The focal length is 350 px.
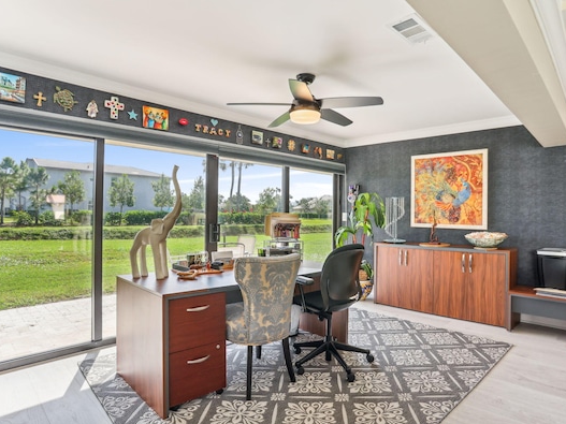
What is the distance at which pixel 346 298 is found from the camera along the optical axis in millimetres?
2901

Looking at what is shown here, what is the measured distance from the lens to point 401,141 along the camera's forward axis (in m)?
5.32

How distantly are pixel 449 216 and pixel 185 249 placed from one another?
3.51 meters

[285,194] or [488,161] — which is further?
[285,194]

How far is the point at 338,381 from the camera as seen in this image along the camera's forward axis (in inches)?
106

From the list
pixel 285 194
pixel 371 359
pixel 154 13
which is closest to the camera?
pixel 154 13

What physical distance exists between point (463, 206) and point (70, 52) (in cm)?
462

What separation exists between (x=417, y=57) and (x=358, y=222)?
9.97ft

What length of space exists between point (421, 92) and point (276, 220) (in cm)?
202

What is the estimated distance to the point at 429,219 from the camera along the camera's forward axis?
4.98 m

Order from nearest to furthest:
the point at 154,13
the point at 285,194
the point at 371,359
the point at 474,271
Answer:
1. the point at 154,13
2. the point at 371,359
3. the point at 474,271
4. the point at 285,194

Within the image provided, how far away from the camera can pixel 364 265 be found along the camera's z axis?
537 centimetres

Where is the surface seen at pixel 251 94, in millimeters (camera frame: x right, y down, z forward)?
(-317, -1223, 3724)

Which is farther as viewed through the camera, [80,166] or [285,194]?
[285,194]

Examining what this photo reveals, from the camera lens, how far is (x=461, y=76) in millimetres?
3040

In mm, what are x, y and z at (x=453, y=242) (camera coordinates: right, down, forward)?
(2375, 417, 4774)

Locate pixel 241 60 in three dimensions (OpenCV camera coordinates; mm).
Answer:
(-333, -1226, 2891)

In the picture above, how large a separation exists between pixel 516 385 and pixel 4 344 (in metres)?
4.11

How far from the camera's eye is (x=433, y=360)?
3.05 metres

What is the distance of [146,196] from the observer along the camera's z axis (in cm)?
388

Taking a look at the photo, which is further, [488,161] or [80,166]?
[488,161]

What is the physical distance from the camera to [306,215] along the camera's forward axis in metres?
5.69

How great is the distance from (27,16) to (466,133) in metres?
4.72
